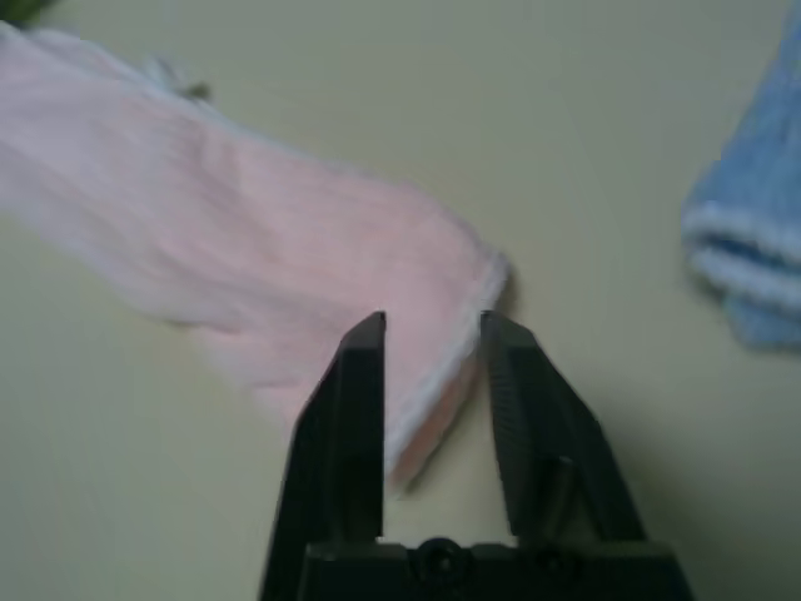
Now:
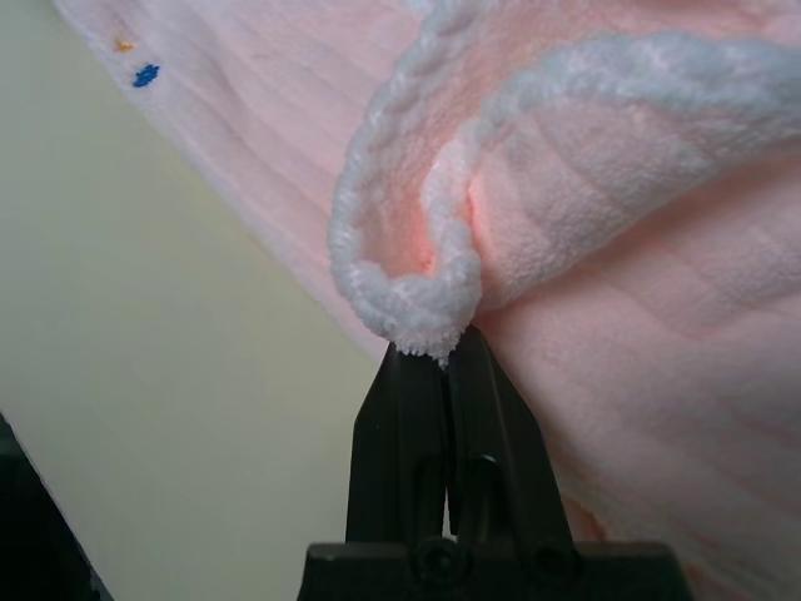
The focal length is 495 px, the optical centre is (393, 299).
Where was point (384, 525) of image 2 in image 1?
on the gripper
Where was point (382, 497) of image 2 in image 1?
on the gripper
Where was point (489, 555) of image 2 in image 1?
on the gripper
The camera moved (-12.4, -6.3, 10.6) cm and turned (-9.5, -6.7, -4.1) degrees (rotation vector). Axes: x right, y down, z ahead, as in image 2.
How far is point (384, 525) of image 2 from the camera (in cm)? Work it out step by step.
Same point in image 1: it moves with the camera, so can't triangulate
Depth ≈ 7.7 cm
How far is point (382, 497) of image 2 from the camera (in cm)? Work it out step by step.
Same point in image 1: it moves with the camera, so can't triangulate
Depth ≈ 8.0 cm
